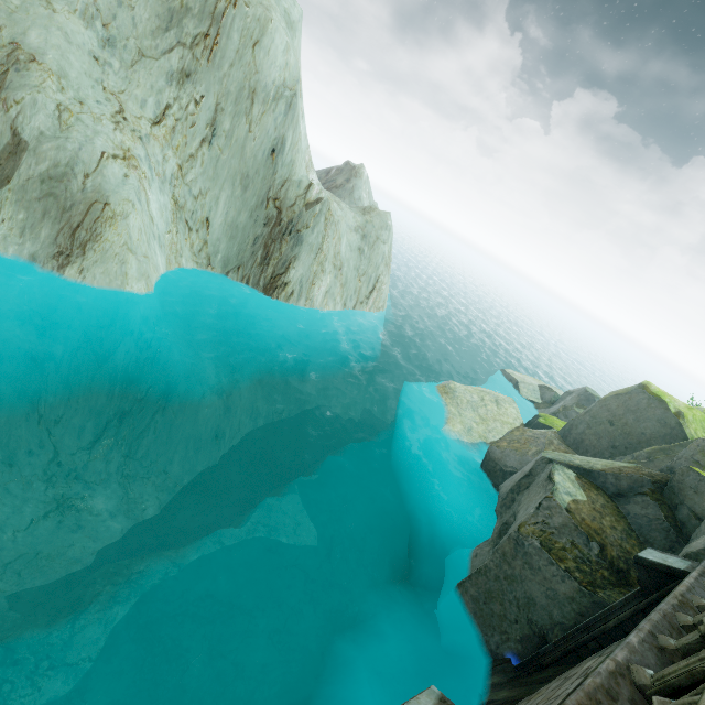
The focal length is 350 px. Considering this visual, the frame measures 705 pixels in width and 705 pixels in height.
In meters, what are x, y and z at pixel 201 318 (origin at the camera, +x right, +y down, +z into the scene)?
(-8.05, -1.79, 18.73)

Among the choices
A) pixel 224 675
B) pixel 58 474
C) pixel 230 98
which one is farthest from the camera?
pixel 230 98

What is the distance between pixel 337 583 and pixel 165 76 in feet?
73.0

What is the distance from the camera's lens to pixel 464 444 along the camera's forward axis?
1745 cm

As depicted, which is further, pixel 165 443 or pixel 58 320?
pixel 165 443

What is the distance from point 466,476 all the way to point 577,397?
15138mm

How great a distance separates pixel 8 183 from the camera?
12562mm

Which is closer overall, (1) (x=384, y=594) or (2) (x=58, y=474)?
(1) (x=384, y=594)

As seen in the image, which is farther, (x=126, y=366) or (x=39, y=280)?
(x=126, y=366)

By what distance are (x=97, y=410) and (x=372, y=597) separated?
1369cm

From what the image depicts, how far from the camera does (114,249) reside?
13703mm

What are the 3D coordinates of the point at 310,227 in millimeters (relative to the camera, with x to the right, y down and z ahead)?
(-2429, -7160, 20188)

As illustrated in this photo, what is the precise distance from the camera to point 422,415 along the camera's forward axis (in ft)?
62.6

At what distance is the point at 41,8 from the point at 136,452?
17.8 metres

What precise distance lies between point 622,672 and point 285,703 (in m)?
9.79

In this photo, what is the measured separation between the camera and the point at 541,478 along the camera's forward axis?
1088 cm

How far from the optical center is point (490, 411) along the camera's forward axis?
21016mm

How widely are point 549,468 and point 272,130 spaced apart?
19711 mm

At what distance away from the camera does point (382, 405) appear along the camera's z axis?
1326 inches

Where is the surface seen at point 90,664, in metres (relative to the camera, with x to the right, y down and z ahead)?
(-6.19, 7.39, 8.34)

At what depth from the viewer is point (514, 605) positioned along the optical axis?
29.5ft

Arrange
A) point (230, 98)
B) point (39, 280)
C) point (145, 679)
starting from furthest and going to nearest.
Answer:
point (230, 98)
point (39, 280)
point (145, 679)

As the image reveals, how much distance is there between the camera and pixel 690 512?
9.21m
